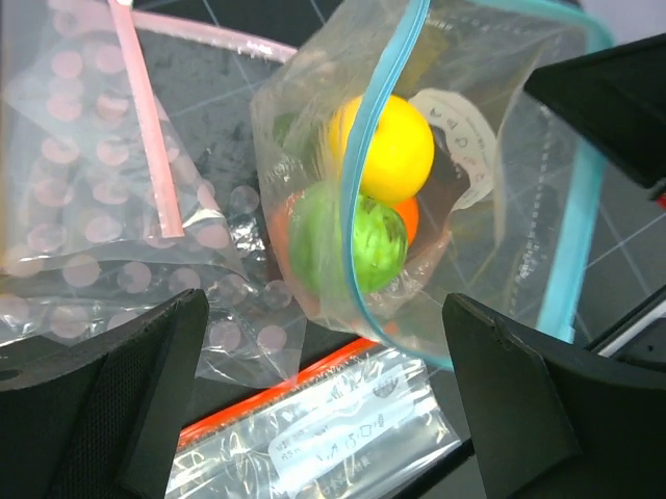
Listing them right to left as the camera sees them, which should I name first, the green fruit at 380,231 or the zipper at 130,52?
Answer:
The green fruit.
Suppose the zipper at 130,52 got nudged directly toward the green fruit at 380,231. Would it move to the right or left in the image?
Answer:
Right.
